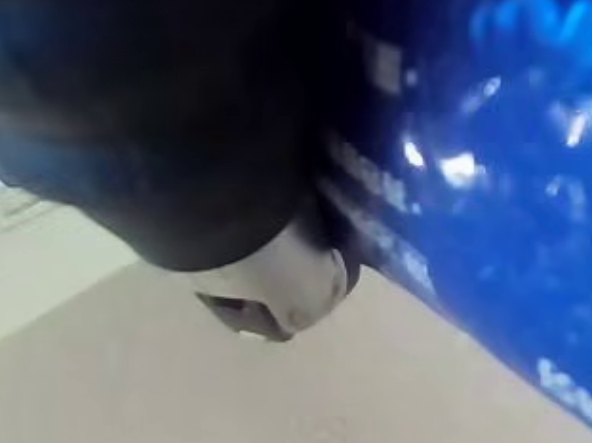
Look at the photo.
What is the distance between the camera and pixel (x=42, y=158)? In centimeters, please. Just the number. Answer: 7.3
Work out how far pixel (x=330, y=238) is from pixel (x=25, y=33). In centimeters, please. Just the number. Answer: 5.3
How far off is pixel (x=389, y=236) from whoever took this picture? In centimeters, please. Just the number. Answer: 8.0
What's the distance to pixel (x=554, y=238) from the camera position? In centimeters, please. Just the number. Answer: 5.6
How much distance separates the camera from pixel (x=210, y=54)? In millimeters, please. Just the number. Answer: 63
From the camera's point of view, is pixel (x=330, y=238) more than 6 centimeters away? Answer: yep
